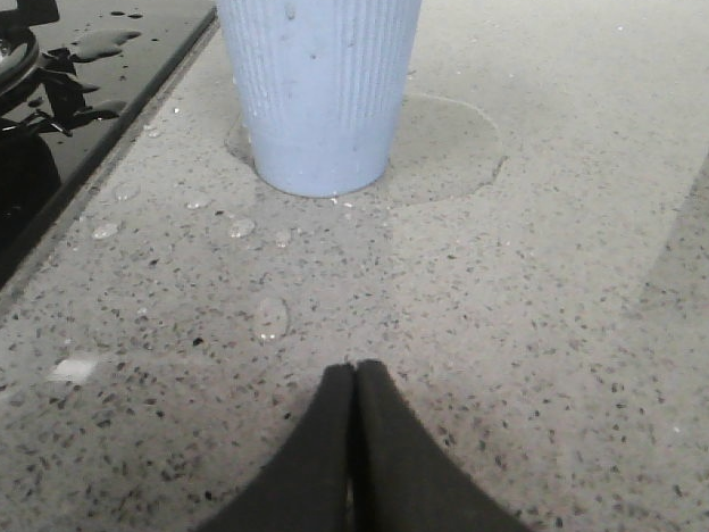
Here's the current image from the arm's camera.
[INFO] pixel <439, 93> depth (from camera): 0.308 m
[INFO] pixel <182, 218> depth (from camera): 0.208 m
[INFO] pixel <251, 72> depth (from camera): 0.190 m
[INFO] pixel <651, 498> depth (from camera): 0.130 m
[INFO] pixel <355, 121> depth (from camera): 0.200 m
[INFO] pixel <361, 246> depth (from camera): 0.199 m
